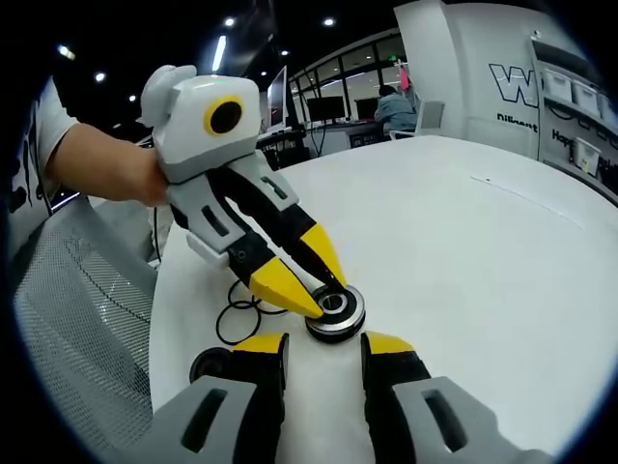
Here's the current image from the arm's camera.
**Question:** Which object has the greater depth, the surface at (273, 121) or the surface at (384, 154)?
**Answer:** surface at (273, 121)

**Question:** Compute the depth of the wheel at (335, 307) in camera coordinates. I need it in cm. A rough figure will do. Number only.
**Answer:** 13

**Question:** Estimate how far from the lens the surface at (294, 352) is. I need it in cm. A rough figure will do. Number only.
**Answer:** 12

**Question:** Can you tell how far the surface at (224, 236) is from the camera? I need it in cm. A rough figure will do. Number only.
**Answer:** 11

